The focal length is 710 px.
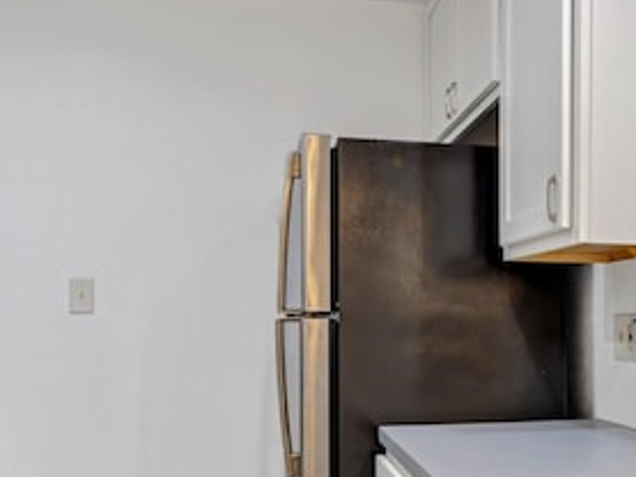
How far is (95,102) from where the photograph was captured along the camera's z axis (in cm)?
263

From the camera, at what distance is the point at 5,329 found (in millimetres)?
2503

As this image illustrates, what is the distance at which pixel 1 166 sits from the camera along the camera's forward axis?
2574 mm

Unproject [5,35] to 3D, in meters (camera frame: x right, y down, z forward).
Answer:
(-1.05, -0.68, 2.62)

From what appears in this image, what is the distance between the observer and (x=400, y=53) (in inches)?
108

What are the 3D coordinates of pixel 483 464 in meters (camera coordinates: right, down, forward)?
(0.33, 0.44, 1.33)

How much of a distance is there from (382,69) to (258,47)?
1.51 feet

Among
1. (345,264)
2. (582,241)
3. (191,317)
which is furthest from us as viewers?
(191,317)

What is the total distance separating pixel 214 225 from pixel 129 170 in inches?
13.7

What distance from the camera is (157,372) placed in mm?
2528

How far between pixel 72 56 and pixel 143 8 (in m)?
0.30

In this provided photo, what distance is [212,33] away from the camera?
2.69 metres

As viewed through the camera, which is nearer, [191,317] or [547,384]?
[547,384]

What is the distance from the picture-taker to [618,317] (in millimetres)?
1736

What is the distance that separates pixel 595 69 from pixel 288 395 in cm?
117

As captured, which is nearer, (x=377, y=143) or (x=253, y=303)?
(x=377, y=143)

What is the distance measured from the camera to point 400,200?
6.11 ft

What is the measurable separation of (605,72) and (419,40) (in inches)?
55.2

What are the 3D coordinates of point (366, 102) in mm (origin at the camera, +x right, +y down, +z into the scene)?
(190, -502, 2713)

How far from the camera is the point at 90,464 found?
248 cm

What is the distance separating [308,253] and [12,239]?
1233mm

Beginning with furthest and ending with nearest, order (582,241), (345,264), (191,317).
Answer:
(191,317) → (345,264) → (582,241)

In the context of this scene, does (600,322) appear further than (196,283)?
No
